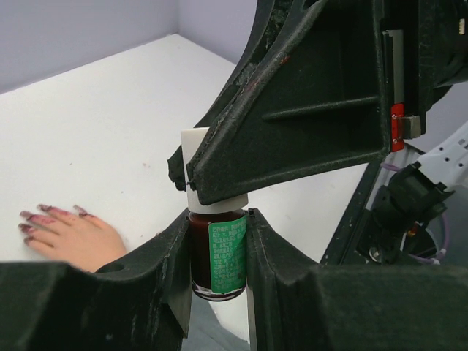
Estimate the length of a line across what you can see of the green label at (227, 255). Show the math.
Actual size ~ 2.9 cm
Opposite edges: (227, 222), (227, 292)
Size in the image = 292 - 222 = 70 px
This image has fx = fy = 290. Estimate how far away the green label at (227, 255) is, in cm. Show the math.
Depth = focal length * actual size / size in the image = 290 * 2.9 / 70 = 12.0 cm
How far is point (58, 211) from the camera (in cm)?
42.1
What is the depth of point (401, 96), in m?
0.12
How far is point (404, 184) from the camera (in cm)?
46.4
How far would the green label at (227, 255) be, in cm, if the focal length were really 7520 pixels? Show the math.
Depth = focal length * actual size / size in the image = 7520 * 2.9 / 70 = 311.5 cm
